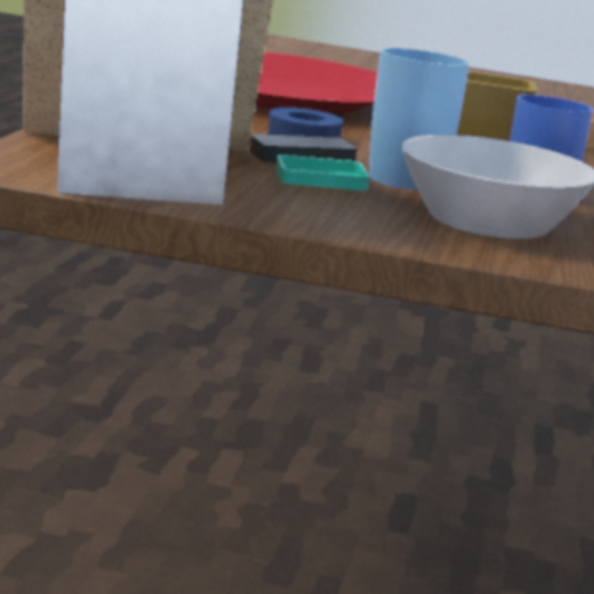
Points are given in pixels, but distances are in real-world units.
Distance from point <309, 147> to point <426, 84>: 4.4 inches
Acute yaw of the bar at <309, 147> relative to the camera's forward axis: 67 degrees
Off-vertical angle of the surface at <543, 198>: 26 degrees
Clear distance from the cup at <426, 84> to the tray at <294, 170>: 0.3 inches
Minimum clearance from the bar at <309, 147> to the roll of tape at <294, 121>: 0.8 inches
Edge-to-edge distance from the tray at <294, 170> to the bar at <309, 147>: 0.6 inches
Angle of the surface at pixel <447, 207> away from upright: 34 degrees
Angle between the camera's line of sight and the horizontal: 20 degrees
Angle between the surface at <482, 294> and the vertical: 0 degrees
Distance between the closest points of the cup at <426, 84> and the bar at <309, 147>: 0.7 inches
